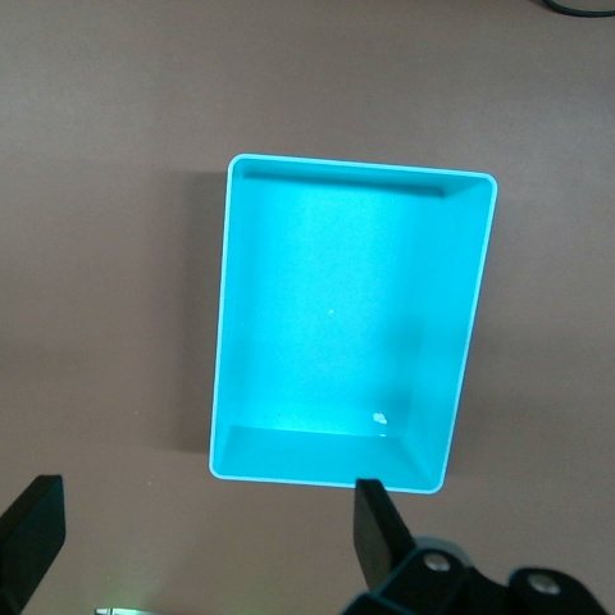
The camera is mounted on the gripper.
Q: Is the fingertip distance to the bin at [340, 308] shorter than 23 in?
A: Yes.
